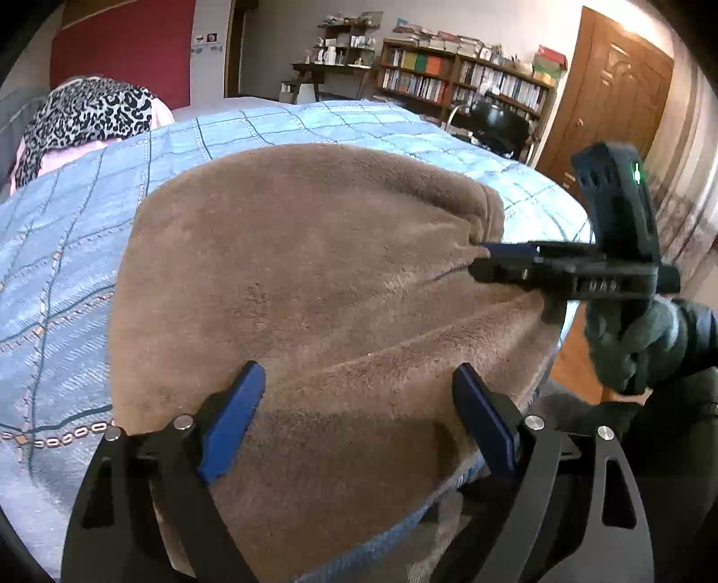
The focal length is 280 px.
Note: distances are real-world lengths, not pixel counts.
Q: What's the spatial distance between the point at (x=183, y=258) and the point at (x=420, y=266)?
A: 13.8 cm.
Q: what depth is the point at (x=545, y=154) at
A: 168.6 cm.
Q: Taking the point at (x=183, y=258) as the reference, how far behind it is the point at (x=463, y=94) in depth?
A: 166.2 cm.
Q: Which has the lower depth value, the point at (x=485, y=319) or the point at (x=233, y=406)?
A: The point at (x=233, y=406).
Q: How far away from the viewer does the point at (x=420, y=266) sit?
A: 16.0 cm.
Q: At what distance from the camera does the point at (x=415, y=280) appear?
A: 15.5 cm.
